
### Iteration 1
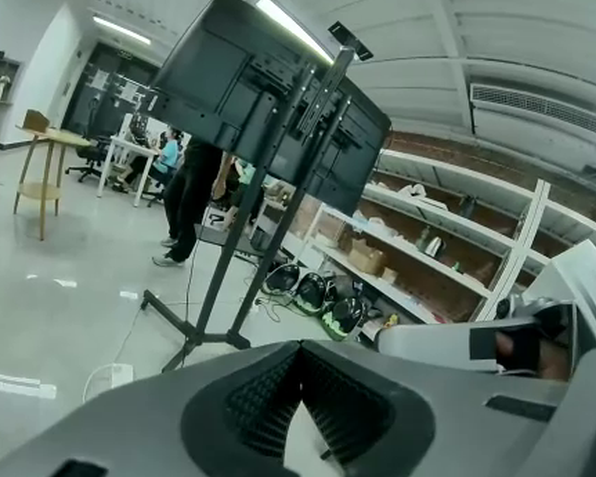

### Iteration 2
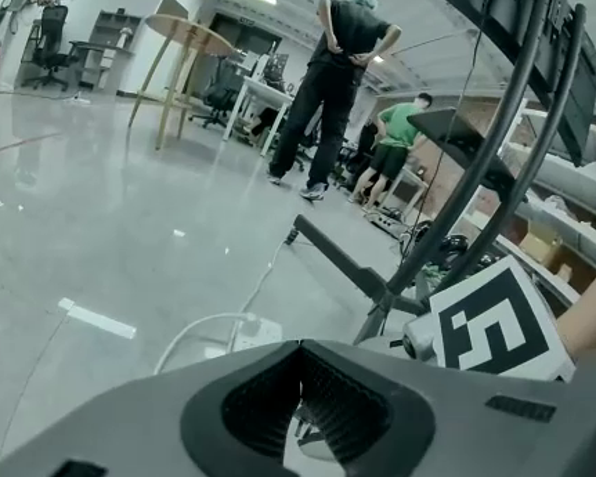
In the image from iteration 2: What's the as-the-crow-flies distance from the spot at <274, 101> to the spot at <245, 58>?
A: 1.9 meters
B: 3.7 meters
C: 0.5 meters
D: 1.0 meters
B
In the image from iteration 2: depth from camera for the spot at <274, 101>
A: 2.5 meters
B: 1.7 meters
A
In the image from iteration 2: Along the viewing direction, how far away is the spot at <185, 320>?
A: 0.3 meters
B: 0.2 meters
A
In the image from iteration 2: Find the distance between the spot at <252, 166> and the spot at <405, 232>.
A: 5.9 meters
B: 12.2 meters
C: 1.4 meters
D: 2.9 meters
C
